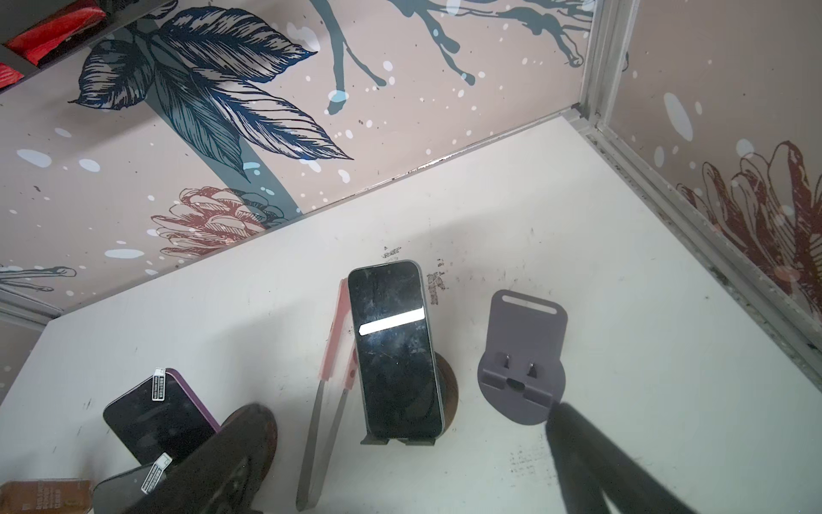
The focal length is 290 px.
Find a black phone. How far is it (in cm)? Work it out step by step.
Pixel: (389, 313)
Edge pixels: (358, 357), (432, 347)
Apparent size = sqrt((432 - 358)^2 + (357 - 347)^2) = 75 px
Physical size: about 6.9 cm
Distance = focal length * physical size / apparent size = 290 * 6.9 / 75 = 26.7 cm
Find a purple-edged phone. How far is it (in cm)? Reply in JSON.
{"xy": [172, 425], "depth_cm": 27.8}
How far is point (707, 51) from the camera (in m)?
0.310
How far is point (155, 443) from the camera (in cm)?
27.7
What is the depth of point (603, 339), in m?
0.299
